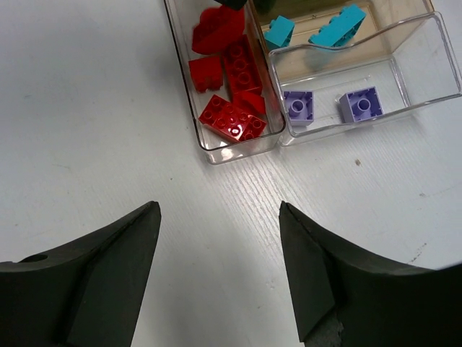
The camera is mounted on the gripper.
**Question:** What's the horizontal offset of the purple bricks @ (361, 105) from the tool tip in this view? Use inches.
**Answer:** Right 5.6 in

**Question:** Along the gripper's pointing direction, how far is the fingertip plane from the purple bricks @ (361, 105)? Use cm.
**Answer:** Approx. 16.4 cm

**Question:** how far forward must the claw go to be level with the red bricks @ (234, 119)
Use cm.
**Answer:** Approx. 14.5 cm

